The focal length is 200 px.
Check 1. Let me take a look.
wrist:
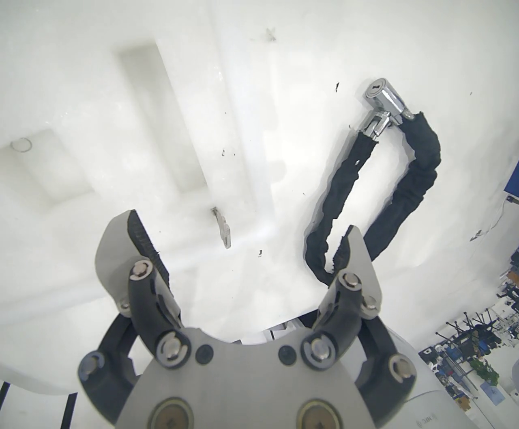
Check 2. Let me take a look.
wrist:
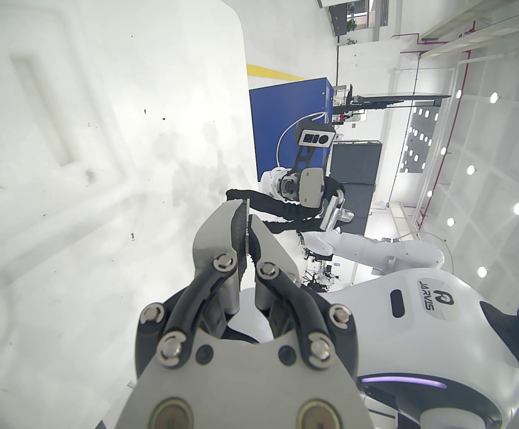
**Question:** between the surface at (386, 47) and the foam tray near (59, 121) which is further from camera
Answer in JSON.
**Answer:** {"result": "surface at (386, 47)"}

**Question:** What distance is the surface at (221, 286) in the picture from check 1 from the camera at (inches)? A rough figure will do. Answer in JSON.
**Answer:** {"result_in": 10}

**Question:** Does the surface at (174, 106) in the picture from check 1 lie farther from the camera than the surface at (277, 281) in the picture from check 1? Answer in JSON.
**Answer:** {"result": false}

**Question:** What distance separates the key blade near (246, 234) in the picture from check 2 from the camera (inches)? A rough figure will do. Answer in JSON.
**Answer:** {"result_in": 5}

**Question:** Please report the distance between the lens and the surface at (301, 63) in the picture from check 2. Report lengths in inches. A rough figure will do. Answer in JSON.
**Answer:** {"result_in": 124}

